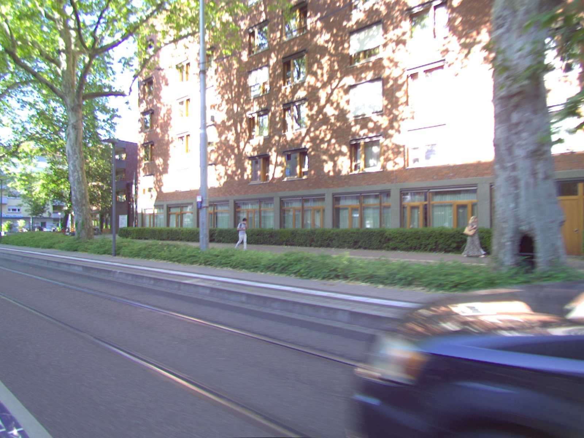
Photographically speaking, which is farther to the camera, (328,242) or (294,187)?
(294,187)

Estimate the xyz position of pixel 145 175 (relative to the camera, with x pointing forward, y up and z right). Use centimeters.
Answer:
(3484, 412, -1431)

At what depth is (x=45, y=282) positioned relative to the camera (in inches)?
392

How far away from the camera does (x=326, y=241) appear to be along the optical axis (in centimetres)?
1971

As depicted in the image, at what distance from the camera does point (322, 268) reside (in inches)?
323

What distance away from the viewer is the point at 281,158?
2412cm

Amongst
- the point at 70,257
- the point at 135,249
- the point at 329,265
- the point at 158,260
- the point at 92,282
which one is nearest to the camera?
the point at 329,265

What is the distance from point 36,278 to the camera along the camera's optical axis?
429 inches

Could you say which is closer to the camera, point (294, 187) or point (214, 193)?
point (294, 187)

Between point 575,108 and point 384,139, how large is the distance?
14990 mm

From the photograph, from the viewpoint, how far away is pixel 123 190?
5267 centimetres

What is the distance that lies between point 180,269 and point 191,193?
69.1ft

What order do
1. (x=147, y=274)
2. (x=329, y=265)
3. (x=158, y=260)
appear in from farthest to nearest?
(x=158, y=260) → (x=147, y=274) → (x=329, y=265)

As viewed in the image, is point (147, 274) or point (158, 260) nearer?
point (147, 274)

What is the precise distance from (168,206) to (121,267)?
2291 cm

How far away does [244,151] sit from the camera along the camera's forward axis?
26.4 meters

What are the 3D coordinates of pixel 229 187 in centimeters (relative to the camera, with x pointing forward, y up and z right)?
(2731, 229, -472)

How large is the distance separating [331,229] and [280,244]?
3367 mm

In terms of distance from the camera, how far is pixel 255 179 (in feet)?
86.6

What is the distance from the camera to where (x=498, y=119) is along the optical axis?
658 centimetres

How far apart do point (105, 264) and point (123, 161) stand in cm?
4678

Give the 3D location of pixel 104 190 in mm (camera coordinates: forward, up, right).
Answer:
(49152, 3833, -25839)

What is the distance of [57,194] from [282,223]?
35.9 m
